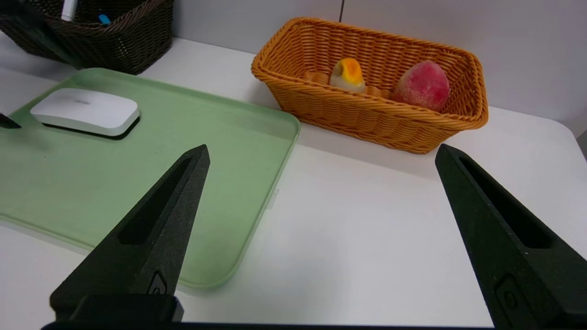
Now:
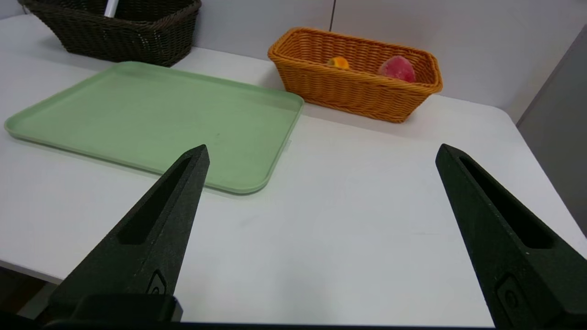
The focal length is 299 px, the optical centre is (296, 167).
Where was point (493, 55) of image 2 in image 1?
[562, 56]
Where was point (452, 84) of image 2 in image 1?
[498, 90]
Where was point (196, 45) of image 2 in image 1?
[178, 35]
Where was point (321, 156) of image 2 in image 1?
[316, 216]
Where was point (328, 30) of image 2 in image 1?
[338, 16]
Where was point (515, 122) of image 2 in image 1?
[577, 140]
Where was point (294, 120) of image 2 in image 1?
[287, 152]
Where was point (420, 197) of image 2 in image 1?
[444, 286]
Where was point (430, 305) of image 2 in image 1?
out of view
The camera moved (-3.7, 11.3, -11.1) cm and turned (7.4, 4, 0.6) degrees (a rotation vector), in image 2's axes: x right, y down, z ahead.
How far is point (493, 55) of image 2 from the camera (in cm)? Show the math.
Match in image 1: (562, 56)
Lens distortion: small
Corrected for the turn = (562, 56) rotated by (-7.4, -4, -0.6) degrees = (517, 101)
Parallax in y = 101 - 55 = 46 px
Pixels from centre = 101 - 167 = -66 px
Depth = (focal length * move down - pixels from centre * move ahead) / parallax = (299 * 11.3 - (-66) * (-11.1)) / 46 = (3378.7 - 732.6) / 46 = 2646.1 / 46 = 57.5 cm
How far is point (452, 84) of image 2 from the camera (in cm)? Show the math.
Match in image 1: (498, 90)
Lens distortion: small
Corrected for the turn = (498, 90) rotated by (-7.4, -4, -0.6) degrees = (464, 131)
Parallax in y = 131 - 84 = 47 px
Pixels from centre = 131 - 167 = -36 px
Depth = (focal length * move down - pixels from centre * move ahead) / parallax = (299 * 11.3 - (-36) * (-11.1)) / 47 = (3378.7 - 399.6) / 47 = 2979.1 / 47 = 63.4 cm
